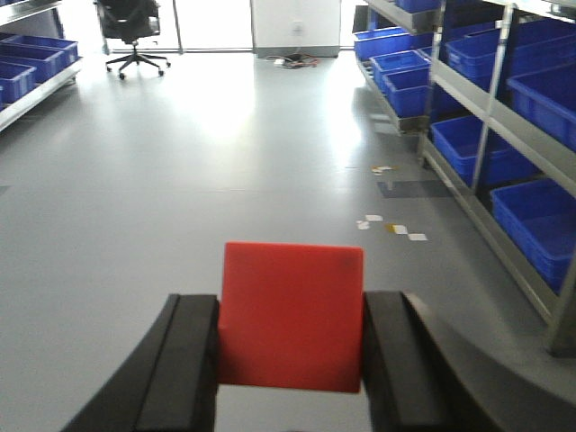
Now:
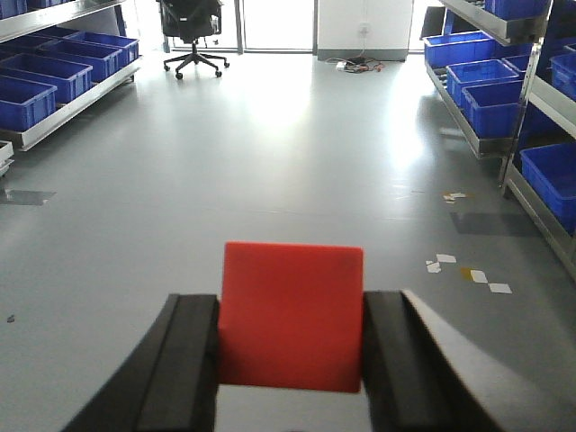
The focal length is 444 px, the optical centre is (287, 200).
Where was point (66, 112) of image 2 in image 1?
[12, 111]
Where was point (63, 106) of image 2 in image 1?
[9, 106]
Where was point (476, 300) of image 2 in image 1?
[398, 247]
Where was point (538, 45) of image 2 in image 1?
[438, 33]
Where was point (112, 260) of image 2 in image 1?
[74, 241]
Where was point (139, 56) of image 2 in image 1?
[80, 58]
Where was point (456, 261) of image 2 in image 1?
[382, 219]
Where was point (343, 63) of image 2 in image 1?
[281, 60]
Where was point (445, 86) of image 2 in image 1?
[371, 76]
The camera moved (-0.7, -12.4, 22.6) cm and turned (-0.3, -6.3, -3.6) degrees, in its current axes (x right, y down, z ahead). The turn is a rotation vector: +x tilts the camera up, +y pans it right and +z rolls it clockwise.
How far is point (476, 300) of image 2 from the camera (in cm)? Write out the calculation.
Same point in image 1: (398, 247)
Lens distortion: small
Without the rotation = (398, 247) rotated by (0.3, 6.3, 3.6) degrees = (448, 255)
Parallax in y = 255 - 300 = -45 px
Pixels from centre = 255 - 200 = 55 px
Depth = (focal length · move down - pixels from centre · move ahead) / parallax = (444 · (-12.4) - 55 · 22.6) / (-45) = (-5505.6 - 1243) / (-45) = -6748.6 / (-45) = 150.0 cm
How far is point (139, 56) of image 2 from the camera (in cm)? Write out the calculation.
Same point in image 1: (80, 58)
Lens distortion: small
Without the rotation = (80, 58) rotated by (0.3, 6.3, 3.6) degrees = (145, 51)
Parallax in x = 145 - 139 = 6 px, too small to triangulate
Depth by eye ≈ 378.9 cm
